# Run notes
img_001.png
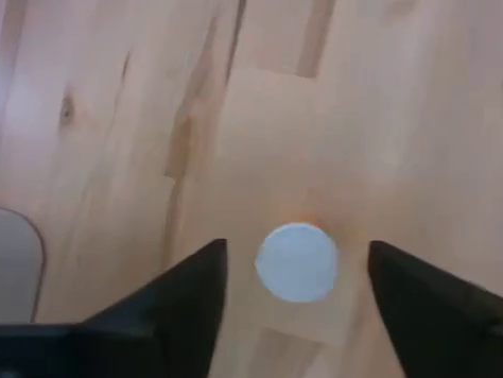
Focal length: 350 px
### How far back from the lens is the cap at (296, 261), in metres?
0.115

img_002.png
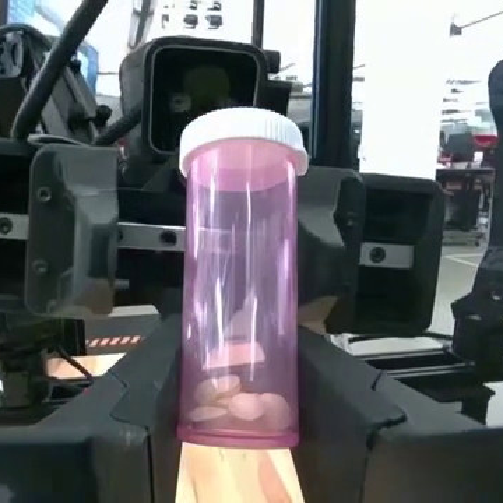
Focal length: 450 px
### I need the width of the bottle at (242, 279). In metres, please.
0.022

